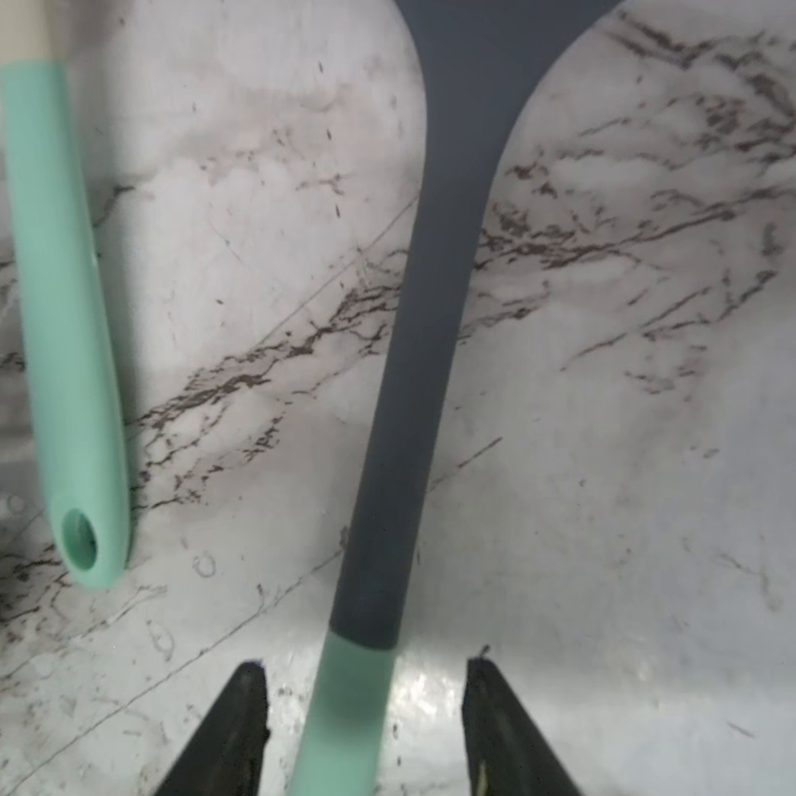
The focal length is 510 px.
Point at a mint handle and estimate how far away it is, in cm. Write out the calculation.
Location: (343, 737)
Edge pixels: (297, 752), (378, 765)
Size in pixels = √((378 - 297)² + (765 - 752)²) = 82 px
True size ≈ 1.9 cm
Distance from the camera = focal length × true size / size in pixels = 510 × 1.9 / 82 = 11.8 cm
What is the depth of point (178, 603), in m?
0.128
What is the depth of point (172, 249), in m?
0.123
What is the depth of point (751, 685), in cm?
10.6
